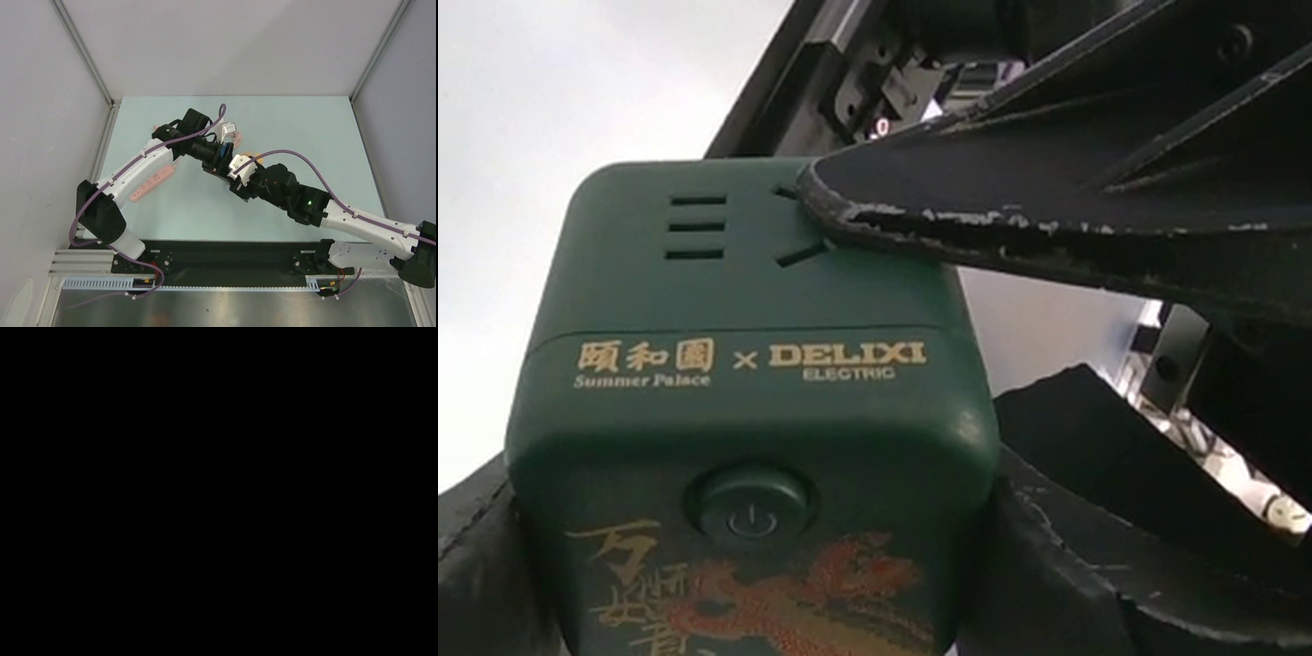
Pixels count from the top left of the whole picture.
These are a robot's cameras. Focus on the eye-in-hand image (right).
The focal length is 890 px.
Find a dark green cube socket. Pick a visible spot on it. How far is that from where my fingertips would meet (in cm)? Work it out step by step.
Where the fingertips would meet: pixel (757, 435), depth ~ 14.9 cm
Dark green cube socket: pixel (750, 436), depth ~ 9.6 cm
Forward = object depth - fingertip depth = 9.6 - 14.9 = -5.3 cm
Right of the fingertips ~ 0.0 cm
Down from the fingertips ~ -0.6 cm
Straight-line distance = sqrt(forward**2 + right**2 + down**2) = sqrt((-5.3)**2 + 0.0**2 + (-0.6)**2) = 5.3 cm
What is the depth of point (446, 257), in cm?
33.7
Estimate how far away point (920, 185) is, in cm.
12.0
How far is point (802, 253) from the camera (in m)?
0.118
